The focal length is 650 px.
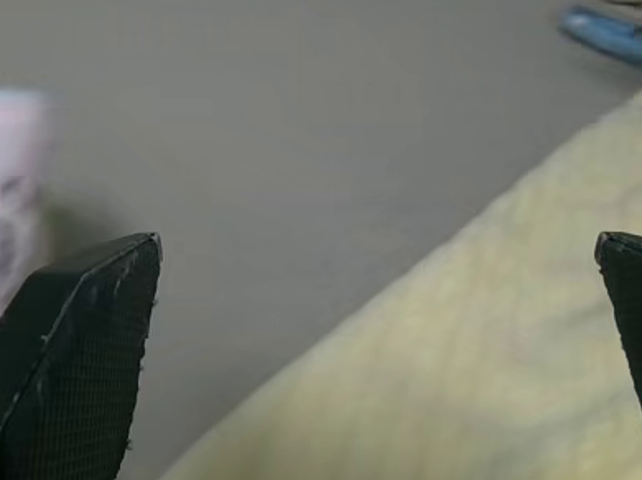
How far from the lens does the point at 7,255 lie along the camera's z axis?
0.595 ft

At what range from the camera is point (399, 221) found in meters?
0.34

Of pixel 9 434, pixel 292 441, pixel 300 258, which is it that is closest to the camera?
pixel 9 434

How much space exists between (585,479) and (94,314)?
0.21m

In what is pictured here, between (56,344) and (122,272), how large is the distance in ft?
0.07

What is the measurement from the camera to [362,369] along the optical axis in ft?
0.84

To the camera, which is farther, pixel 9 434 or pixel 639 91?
pixel 639 91

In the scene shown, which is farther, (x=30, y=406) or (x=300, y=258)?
(x=300, y=258)

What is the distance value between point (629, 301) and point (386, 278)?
20.6 cm

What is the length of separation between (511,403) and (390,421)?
0.05 m

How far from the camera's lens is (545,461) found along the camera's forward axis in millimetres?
238

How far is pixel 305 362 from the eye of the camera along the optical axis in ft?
0.84

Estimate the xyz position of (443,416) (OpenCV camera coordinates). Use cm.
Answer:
(4.6, 6.6, 24.7)

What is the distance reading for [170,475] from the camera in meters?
0.22

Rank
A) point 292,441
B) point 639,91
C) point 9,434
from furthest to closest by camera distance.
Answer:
point 639,91 → point 292,441 → point 9,434

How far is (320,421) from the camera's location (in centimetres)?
23.9

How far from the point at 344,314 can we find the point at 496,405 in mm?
71

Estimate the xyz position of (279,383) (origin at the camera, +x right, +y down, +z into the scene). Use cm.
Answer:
(-1.6, 5.4, 24.7)

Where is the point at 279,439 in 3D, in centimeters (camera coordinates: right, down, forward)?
(-1.5, 7.0, 23.2)

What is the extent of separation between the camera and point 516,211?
0.34m

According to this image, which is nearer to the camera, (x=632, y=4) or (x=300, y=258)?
(x=300, y=258)

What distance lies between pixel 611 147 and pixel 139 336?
0.37 metres

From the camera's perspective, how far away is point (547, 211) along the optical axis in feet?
1.12
